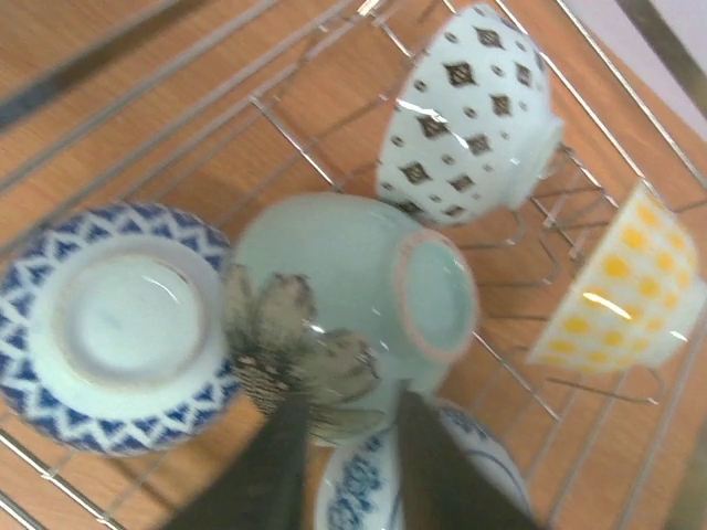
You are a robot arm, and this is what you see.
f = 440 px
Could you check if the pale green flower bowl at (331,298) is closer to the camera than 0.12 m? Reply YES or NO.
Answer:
NO.
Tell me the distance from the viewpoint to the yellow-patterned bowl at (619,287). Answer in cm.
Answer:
Around 19.1 cm.
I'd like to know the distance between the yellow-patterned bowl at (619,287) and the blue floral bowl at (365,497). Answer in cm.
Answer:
Around 14.5 cm.
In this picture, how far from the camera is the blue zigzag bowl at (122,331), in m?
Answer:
Around 0.153 m.
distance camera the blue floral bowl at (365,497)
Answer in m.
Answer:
Around 0.186 m.
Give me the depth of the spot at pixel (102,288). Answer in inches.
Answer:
Around 6.0 in.
